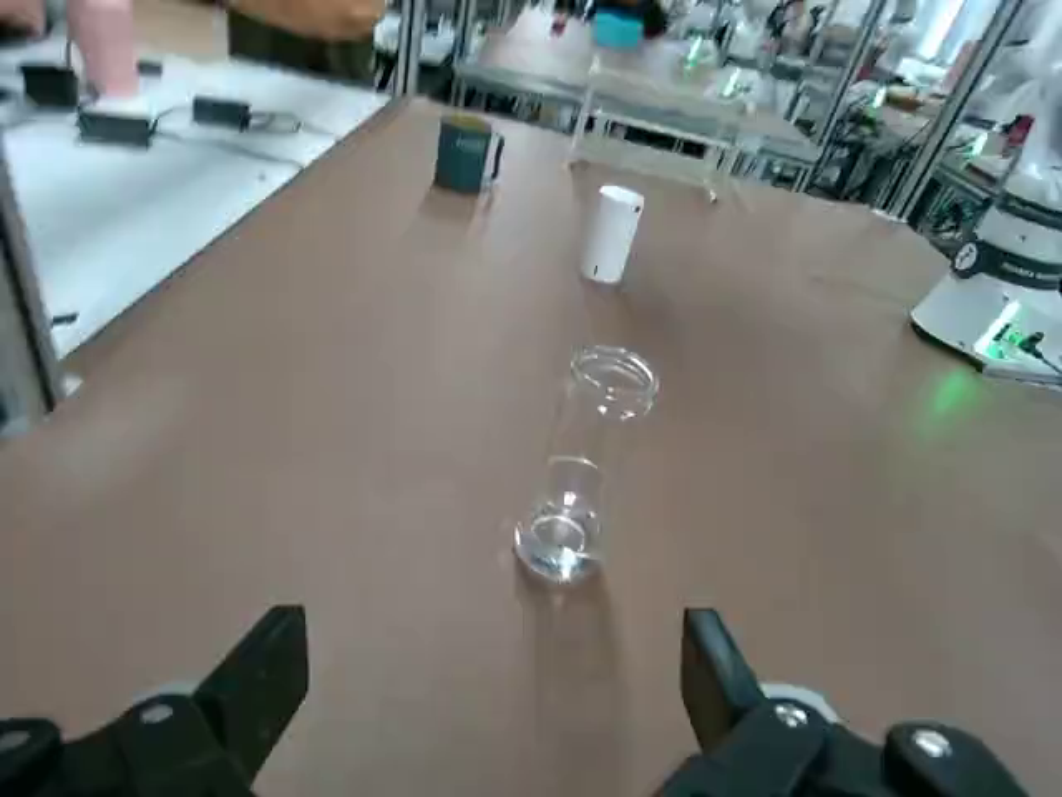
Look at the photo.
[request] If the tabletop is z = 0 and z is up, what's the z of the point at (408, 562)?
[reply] approx. 0.0cm
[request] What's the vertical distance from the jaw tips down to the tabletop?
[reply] approx. 20.9cm
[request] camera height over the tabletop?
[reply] approx. 34.1cm
